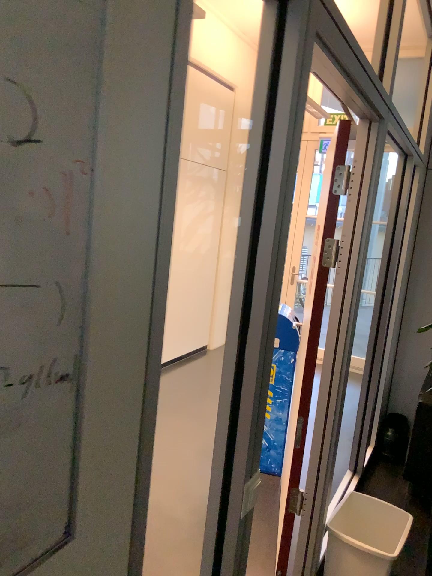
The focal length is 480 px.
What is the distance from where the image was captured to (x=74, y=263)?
1.58 ft

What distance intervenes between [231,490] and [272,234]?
0.62m

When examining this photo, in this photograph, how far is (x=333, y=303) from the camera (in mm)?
2004

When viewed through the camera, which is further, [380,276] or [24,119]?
[380,276]

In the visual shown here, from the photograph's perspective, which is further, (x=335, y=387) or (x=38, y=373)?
(x=335, y=387)

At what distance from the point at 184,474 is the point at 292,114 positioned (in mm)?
2747

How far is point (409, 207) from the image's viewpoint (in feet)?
9.59

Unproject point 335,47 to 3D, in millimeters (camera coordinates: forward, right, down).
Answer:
(1244, 312, -609)

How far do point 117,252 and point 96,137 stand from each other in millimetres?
137

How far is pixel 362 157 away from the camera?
6.21ft

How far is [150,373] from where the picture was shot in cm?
68

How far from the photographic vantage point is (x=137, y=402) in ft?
2.15

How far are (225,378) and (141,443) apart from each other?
1.52 ft

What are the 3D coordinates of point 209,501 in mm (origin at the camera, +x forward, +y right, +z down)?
(1154, -14, 530)

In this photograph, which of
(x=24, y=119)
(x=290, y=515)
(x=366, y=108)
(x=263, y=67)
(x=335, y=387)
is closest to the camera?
(x=24, y=119)

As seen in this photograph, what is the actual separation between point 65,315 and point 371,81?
154 centimetres

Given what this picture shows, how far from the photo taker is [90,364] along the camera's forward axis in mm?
540

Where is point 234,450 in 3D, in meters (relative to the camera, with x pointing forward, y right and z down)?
(1.12, 0.04, 0.39)

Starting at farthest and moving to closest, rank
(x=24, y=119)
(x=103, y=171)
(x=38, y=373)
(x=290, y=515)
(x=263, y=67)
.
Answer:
(x=290, y=515), (x=263, y=67), (x=103, y=171), (x=38, y=373), (x=24, y=119)

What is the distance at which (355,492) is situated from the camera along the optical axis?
2.62 m

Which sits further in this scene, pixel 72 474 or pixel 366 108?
pixel 366 108

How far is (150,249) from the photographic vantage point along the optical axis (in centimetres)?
63

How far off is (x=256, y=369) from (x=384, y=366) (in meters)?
2.29
